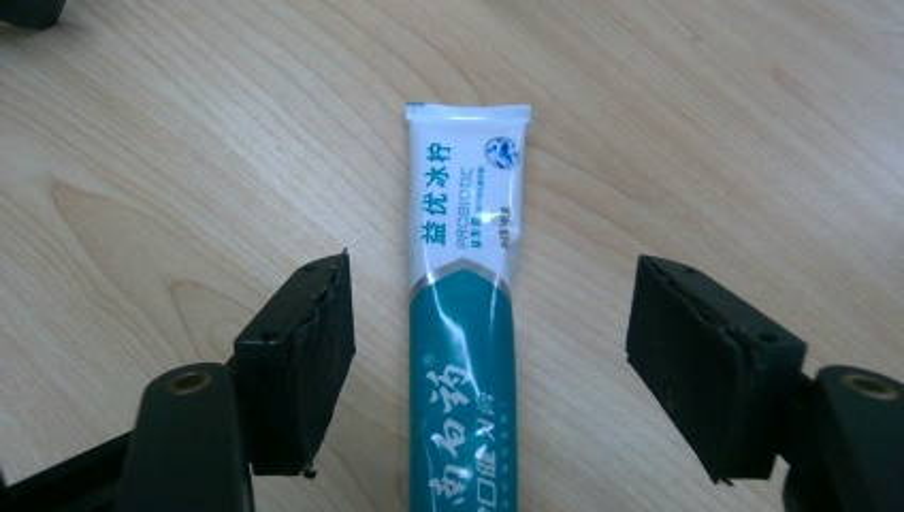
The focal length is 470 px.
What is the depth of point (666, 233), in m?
0.176
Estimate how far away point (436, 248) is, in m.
0.147
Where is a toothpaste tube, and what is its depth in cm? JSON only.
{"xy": [465, 137], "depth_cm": 16.2}
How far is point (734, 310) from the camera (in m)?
0.073
